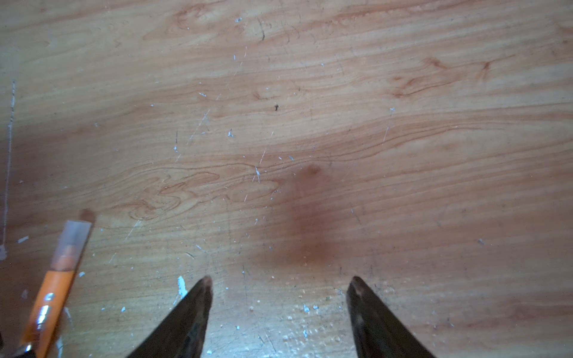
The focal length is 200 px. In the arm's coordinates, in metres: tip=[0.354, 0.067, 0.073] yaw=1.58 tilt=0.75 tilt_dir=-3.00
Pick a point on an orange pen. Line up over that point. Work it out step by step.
Orange pen: at (50, 299)
Spot straight below the gripper: (287, 267)
Error right in the picture ≈ -0.177 m
Error up in the picture ≈ -0.020 m
Picture right, in the arm's axes = (cos(yaw), sin(yaw)) = (cos(1.58), sin(1.58)) = (-0.009, 1.000)
Picture up, in the arm's axes = (-sin(yaw), cos(yaw)) = (-1.000, -0.009)
Move = error right × picture right + error up × picture up = -0.177 × (-0.009, 1.000) + (-0.020) × (-1.000, -0.009) = (0.022, -0.177) m
New position = tip + move = (0.354, 0.067) + (0.022, -0.177) = (0.376, -0.110) m
Distance to move = √(0.022² + (-0.177)²) = 0.178 m
Lined up to begin with (within 0.02 m)? 0.178 ≥ 0.02, so no
